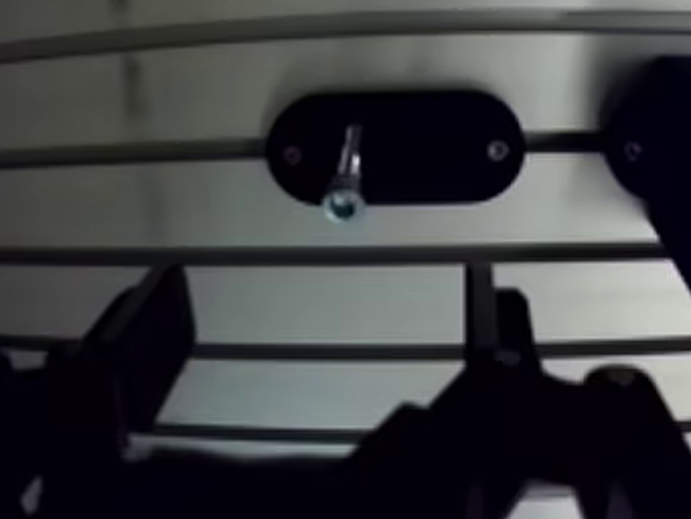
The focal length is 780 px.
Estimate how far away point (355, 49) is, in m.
0.304
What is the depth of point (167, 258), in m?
0.340
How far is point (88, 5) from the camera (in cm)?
29.3
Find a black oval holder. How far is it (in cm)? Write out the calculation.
Pixel: (444, 144)
Endpoints: (266, 150), (523, 145)
Size in pixels = sqrt((523 - 266)^2 + (150 - 145)^2) = 257 px
Physical size ≈ 10.4 cm
Depth = focal length * physical size / size in pixels = 780 * 10.4 / 257 = 31.6 cm
